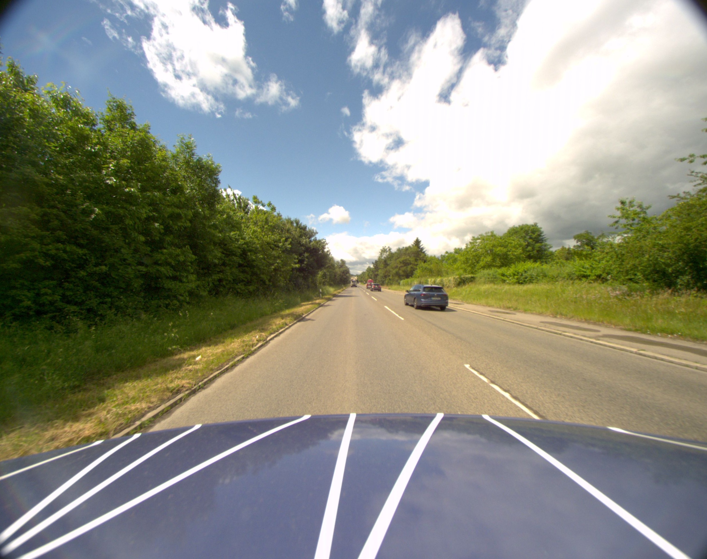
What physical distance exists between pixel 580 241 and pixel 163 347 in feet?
294

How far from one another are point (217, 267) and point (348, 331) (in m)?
8.81

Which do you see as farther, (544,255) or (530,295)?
(544,255)

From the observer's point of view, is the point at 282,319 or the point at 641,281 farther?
the point at 641,281

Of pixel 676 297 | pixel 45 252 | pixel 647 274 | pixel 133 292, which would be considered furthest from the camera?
pixel 647 274

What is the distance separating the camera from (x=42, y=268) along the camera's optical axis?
5.63 meters

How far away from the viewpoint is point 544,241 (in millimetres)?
59406

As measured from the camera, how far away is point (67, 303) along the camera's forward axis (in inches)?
253

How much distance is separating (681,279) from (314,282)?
3575 cm

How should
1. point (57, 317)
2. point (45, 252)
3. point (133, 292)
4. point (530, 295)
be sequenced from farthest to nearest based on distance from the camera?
1. point (530, 295)
2. point (133, 292)
3. point (57, 317)
4. point (45, 252)

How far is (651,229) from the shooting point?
11.3m

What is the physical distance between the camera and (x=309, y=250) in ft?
99.7

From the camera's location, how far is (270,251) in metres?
18.9

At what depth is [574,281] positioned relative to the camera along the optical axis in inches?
673

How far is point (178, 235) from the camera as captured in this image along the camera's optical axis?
971 centimetres

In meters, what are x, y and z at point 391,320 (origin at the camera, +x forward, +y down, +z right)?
(11.04, 1.75, 1.64)

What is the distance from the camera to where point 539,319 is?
11.0m

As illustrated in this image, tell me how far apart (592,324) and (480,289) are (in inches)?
646

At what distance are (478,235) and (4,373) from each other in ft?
136

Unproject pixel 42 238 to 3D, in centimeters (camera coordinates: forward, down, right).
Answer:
(574, -90, -689)

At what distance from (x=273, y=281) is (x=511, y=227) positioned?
2419 inches

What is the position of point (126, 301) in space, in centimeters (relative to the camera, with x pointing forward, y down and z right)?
(811, 70, -715)

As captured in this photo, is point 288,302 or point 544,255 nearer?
point 288,302
